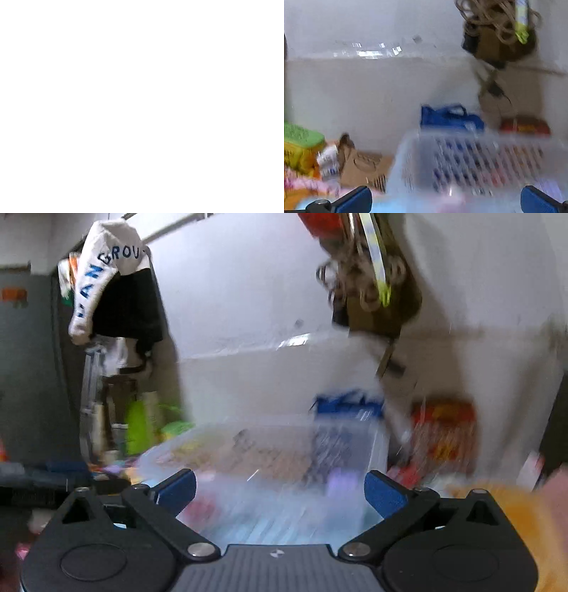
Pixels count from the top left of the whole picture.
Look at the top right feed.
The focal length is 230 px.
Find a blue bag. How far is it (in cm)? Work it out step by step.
Position in the image: (450, 116)
Edge pixels: (420, 114), (481, 118)
Size in pixels = √((481 - 420)² + (118 - 114)²) = 61 px
True size ≈ 25.8 cm
Distance = focal length · true size / size in pixels = 230 · 25.8 / 61 = 97.3 cm
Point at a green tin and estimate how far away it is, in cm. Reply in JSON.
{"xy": [293, 140], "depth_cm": 81.9}
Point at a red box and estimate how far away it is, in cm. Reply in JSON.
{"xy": [524, 126], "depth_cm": 106.8}
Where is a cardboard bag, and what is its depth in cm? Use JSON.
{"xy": [362, 167], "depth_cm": 96.4}
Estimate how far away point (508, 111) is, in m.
1.04
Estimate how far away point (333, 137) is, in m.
0.98
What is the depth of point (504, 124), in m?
1.06
